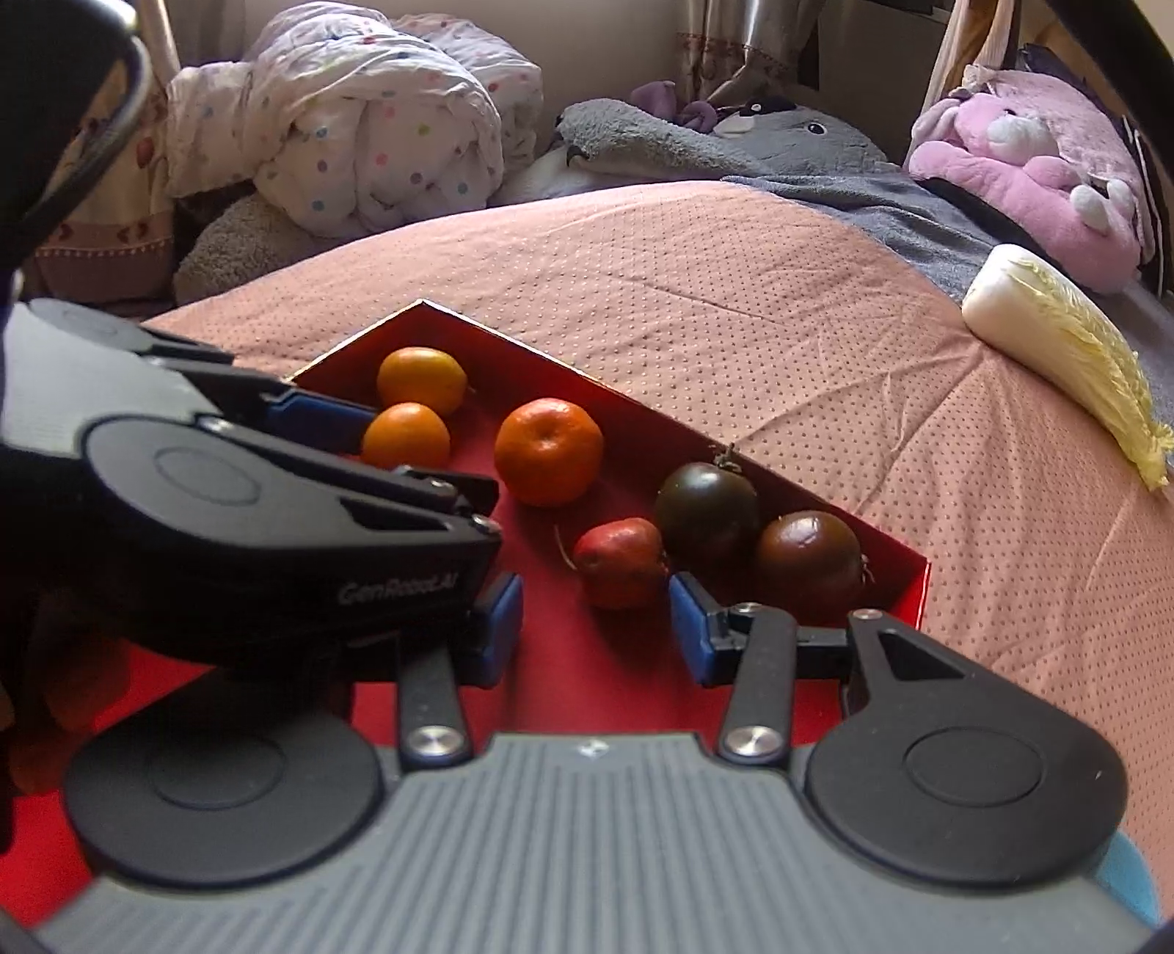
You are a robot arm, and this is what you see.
Q1. Does the photo show a red fruit?
A1. Yes.

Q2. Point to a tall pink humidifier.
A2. Not found.

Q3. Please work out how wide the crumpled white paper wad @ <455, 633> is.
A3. No crumpled white paper wad in view.

